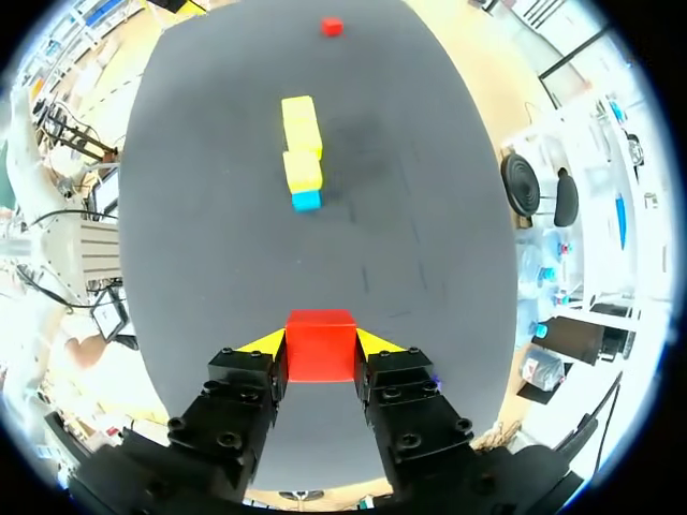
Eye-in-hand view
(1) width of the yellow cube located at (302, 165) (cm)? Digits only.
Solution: 3.1
